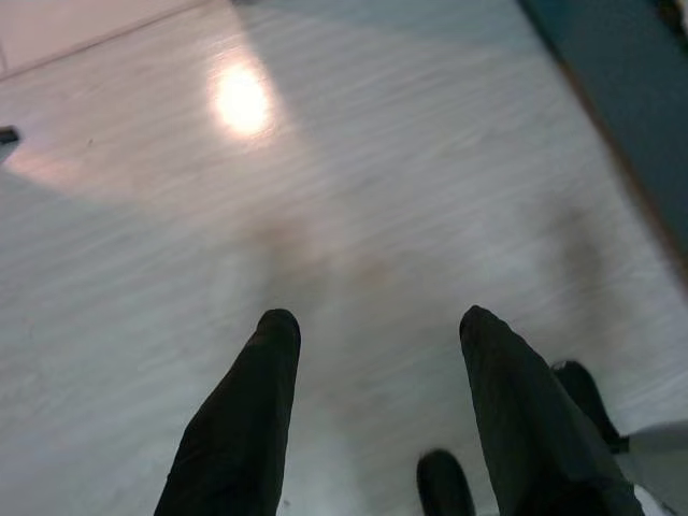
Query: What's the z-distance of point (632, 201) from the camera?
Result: 26.8 inches
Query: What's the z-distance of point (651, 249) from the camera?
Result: 25.9 inches
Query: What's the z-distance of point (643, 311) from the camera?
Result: 25.1 inches
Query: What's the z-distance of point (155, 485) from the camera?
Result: 24.8 inches
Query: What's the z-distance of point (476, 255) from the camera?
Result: 26.6 inches
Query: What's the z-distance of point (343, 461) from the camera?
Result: 24.3 inches
